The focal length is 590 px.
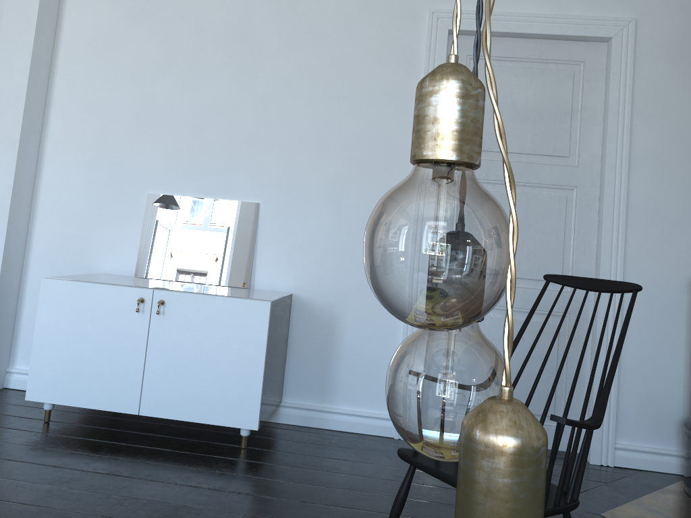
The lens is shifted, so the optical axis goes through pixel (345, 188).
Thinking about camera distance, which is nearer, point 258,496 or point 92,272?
point 258,496

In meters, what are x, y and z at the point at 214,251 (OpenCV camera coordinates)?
(-0.77, 0.37, 3.50)

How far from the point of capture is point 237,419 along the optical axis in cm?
286

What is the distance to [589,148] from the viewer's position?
341 centimetres

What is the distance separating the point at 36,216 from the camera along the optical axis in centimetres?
367

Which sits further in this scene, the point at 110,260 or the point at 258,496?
the point at 110,260

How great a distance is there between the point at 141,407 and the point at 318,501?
41.2 inches

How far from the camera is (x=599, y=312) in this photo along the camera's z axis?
10.6 feet

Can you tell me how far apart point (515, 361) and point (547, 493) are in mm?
1773

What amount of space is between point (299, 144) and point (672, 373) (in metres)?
2.42

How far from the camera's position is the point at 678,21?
133 inches

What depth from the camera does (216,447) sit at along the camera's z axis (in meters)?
2.90

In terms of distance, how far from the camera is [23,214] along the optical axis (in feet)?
11.9

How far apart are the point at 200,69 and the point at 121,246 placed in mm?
1180

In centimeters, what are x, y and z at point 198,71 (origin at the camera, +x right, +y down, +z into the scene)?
(-91, -72, 366)

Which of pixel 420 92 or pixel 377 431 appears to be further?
pixel 377 431

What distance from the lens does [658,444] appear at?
3.17 metres

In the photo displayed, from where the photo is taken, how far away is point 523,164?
3443 millimetres

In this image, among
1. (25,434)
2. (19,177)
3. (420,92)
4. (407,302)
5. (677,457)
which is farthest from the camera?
(19,177)

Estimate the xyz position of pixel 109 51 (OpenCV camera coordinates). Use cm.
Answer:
(-148, -86, 373)

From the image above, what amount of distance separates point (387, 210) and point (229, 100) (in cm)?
346

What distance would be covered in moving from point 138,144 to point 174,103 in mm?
335

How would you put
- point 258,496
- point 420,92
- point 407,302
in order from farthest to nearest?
point 258,496 > point 420,92 > point 407,302
